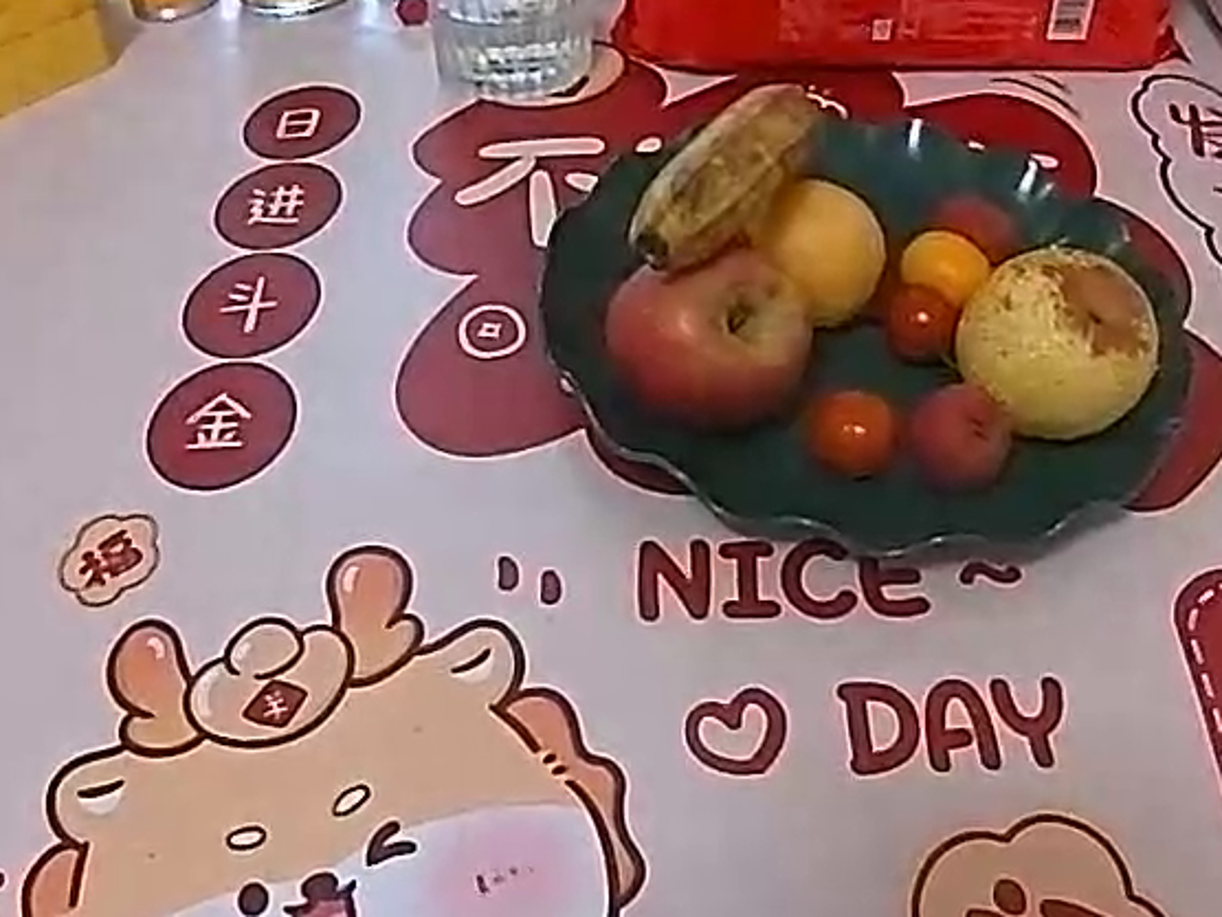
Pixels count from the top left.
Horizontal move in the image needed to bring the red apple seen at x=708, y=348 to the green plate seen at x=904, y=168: right.
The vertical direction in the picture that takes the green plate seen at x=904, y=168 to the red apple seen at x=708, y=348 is down.
